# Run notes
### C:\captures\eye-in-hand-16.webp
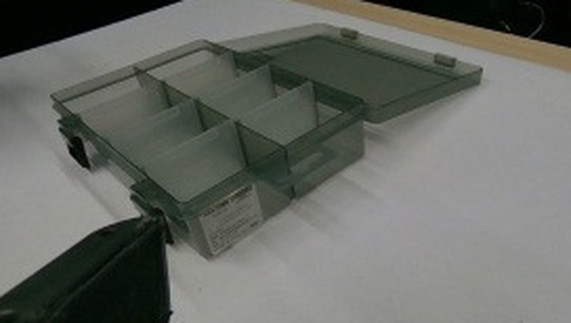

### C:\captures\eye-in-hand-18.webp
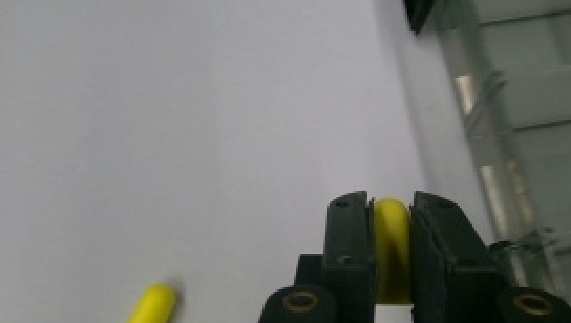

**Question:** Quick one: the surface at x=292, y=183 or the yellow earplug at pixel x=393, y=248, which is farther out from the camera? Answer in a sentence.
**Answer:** Of the yellow earplug at pixel x=393, y=248 and the surface at x=292, y=183, the more remote from the camera is the surface at x=292, y=183.

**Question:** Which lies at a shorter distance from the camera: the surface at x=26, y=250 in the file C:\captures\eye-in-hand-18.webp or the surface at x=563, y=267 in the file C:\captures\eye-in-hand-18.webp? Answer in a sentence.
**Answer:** Of the two, the surface at x=26, y=250 in the file C:\captures\eye-in-hand-18.webp and the surface at x=563, y=267 in the file C:\captures\eye-in-hand-18.webp, the one nearest the camera is the surface at x=563, y=267 in the file C:\captures\eye-in-hand-18.webp.

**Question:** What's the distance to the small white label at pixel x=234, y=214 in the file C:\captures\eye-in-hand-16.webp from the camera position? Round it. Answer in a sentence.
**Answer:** Measured from the camera, the small white label at pixel x=234, y=214 in the file C:\captures\eye-in-hand-16.webp is 25 centimetres away.

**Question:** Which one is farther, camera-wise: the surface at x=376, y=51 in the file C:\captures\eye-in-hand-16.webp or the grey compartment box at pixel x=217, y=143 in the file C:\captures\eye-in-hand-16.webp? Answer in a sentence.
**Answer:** For the surface at x=376, y=51 in the file C:\captures\eye-in-hand-16.webp versus the grey compartment box at pixel x=217, y=143 in the file C:\captures\eye-in-hand-16.webp, the deeper object is the surface at x=376, y=51 in the file C:\captures\eye-in-hand-16.webp.

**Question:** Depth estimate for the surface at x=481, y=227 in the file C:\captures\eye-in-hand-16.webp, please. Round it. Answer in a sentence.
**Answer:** The distance from the camera to the surface at x=481, y=227 in the file C:\captures\eye-in-hand-16.webp is 23 centimetres.

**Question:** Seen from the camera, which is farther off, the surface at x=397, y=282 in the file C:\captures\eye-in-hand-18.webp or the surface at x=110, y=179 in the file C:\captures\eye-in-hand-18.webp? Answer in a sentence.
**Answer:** Seen from the camera, of the surface at x=397, y=282 in the file C:\captures\eye-in-hand-18.webp and the surface at x=110, y=179 in the file C:\captures\eye-in-hand-18.webp the further one is the surface at x=110, y=179 in the file C:\captures\eye-in-hand-18.webp.

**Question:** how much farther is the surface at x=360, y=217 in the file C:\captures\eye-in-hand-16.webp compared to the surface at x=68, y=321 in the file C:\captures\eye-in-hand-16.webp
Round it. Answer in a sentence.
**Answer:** Subtracting the depth of the surface at x=68, y=321 in the file C:\captures\eye-in-hand-16.webp from that of the surface at x=360, y=217 in the file C:\captures\eye-in-hand-16.webp gives 20 centimetres.

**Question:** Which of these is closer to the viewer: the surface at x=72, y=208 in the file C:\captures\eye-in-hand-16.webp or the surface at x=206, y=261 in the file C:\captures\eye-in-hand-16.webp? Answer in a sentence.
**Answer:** Of the two, the surface at x=72, y=208 in the file C:\captures\eye-in-hand-16.webp and the surface at x=206, y=261 in the file C:\captures\eye-in-hand-16.webp, the one nearest the camera is the surface at x=206, y=261 in the file C:\captures\eye-in-hand-16.webp.

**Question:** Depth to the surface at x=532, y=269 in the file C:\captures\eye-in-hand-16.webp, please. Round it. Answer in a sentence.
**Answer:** In camera coordinates, the surface at x=532, y=269 in the file C:\captures\eye-in-hand-16.webp has a depth of 20 centimetres.

